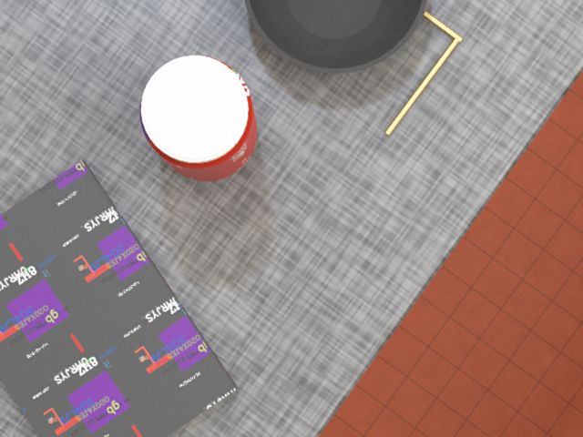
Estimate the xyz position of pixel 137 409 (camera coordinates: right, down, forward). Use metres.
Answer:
(-0.096, 0.118, 1.018)

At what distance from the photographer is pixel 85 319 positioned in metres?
1.02

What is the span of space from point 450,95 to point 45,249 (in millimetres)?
272

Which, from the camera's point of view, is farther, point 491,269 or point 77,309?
point 491,269

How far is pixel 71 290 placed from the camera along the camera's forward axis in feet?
3.35

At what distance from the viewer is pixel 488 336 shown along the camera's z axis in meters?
1.71

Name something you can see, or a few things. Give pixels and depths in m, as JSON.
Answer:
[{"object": "hex key", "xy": [430, 74], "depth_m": 1.034}]

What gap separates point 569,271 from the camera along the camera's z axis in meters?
1.71

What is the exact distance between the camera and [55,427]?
1.02 meters

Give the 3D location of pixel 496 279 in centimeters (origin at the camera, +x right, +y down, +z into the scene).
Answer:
(21.3, 6.3, 171.3)

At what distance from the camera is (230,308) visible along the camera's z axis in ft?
3.38

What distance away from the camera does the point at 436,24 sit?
1.03m

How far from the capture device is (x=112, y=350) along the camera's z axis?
101.9 cm

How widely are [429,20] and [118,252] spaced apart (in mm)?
244

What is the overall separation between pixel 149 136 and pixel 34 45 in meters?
0.18

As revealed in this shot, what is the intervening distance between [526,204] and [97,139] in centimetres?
77.5

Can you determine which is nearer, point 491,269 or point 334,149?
point 334,149
